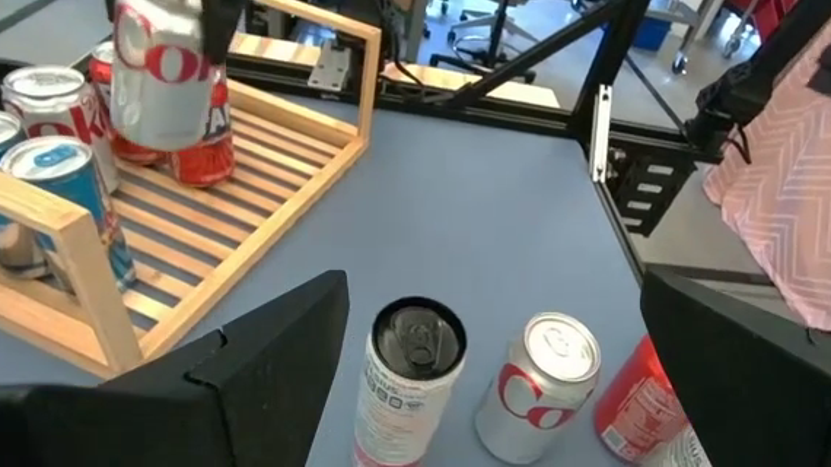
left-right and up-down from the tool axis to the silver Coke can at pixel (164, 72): 218 mm left, 32 mm up
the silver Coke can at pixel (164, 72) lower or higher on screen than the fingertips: higher
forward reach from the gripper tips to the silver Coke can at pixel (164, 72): 250 mm
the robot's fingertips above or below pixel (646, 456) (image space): above
